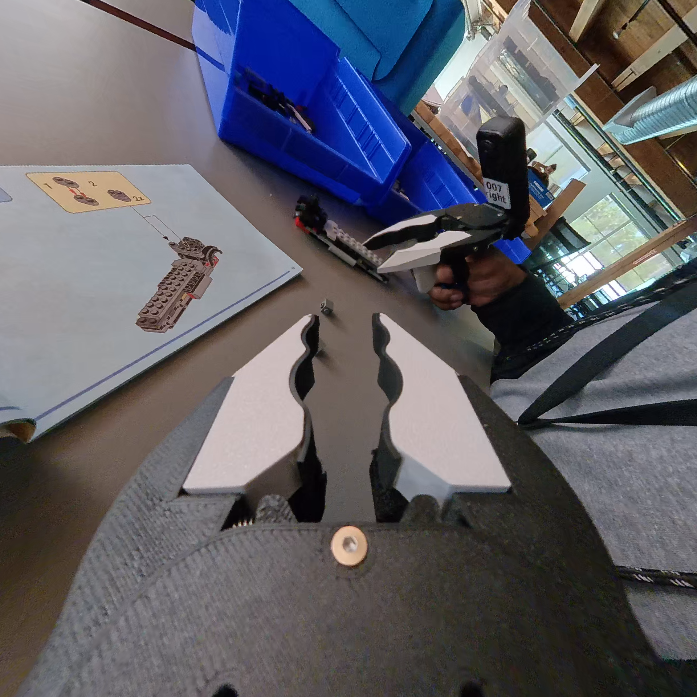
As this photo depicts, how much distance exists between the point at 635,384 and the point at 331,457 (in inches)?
9.34

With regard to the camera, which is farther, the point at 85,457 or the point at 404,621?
the point at 85,457

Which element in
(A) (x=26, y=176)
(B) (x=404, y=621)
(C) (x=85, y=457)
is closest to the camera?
(B) (x=404, y=621)

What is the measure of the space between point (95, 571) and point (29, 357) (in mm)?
108

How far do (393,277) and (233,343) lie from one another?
25.7cm

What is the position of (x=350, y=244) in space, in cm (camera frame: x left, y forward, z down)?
(-0.2, 31.3, -11.2)

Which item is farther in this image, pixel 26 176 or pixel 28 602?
pixel 26 176

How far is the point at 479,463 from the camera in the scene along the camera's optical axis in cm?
6.8

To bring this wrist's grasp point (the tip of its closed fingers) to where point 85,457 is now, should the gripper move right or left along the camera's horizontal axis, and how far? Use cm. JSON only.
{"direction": "left", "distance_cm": 9.9}

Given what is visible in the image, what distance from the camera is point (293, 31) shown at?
17.28 inches

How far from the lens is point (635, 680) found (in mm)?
40

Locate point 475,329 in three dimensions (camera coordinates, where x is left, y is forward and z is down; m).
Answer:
(-0.203, 0.468, -0.030)

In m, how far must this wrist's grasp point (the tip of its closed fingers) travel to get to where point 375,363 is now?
0.109

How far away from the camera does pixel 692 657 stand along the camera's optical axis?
0.446 feet

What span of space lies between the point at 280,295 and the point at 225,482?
17.9 cm

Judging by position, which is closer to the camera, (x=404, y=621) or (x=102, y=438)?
(x=404, y=621)

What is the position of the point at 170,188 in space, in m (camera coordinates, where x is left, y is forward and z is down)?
(0.130, 0.214, -0.117)

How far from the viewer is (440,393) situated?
0.087 meters

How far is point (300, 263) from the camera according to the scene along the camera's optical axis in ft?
0.879

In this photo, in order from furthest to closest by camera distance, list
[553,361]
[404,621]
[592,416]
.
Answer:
[553,361], [592,416], [404,621]

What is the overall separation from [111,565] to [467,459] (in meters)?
0.073

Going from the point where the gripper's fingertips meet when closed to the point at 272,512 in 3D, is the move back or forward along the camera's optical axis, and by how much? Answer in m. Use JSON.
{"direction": "back", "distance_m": 0.094}

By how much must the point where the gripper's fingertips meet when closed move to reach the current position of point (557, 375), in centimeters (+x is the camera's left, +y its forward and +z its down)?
(-21.4, 14.8, 4.4)

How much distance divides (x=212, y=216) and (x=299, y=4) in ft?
1.884

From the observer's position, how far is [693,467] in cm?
17.2

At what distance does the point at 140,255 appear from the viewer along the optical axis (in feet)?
0.554

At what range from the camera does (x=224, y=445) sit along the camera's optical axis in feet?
0.237
